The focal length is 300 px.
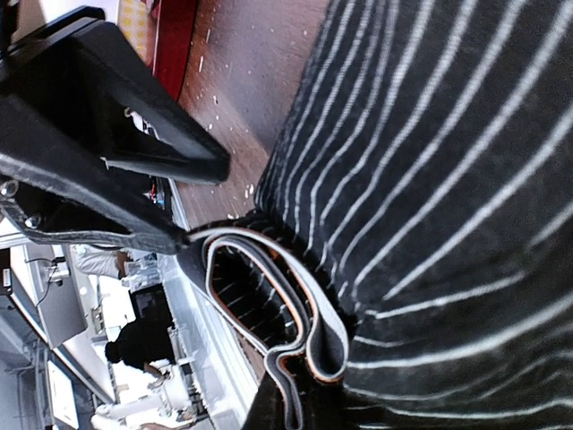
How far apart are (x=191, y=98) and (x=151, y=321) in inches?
81.21

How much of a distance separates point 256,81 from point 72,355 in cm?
427.5

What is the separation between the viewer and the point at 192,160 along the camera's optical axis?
0.352ft

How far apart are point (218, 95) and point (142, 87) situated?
63 mm

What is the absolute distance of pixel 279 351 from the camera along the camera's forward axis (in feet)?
0.279

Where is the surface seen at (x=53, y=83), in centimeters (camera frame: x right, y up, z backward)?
(-9.3, 5.1, -8.7)

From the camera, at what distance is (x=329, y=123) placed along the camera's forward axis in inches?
2.64

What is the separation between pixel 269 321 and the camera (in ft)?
0.307

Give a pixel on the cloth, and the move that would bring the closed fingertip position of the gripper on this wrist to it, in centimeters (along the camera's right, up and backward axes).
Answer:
[448,179], offset (2.4, 6.0, 4.7)

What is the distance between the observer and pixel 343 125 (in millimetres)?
63

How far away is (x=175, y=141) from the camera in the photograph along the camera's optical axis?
0.334 feet

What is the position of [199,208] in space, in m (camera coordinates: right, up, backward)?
(-0.070, 0.004, -0.227)

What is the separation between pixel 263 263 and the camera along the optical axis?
87 millimetres

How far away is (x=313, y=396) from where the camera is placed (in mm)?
70

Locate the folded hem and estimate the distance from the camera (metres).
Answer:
(304, 332), 0.079 metres

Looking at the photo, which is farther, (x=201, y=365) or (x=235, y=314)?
(x=201, y=365)

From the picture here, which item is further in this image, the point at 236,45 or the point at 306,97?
the point at 236,45

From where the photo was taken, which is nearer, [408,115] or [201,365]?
[408,115]

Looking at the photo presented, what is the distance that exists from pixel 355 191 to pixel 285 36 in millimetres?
59
